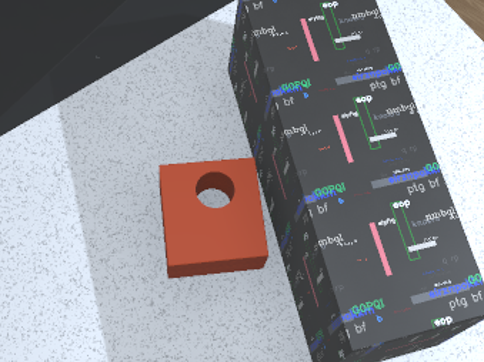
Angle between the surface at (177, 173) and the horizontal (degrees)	0
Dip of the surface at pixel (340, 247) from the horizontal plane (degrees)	0
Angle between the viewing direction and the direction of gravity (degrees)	22
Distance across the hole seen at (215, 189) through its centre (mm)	24
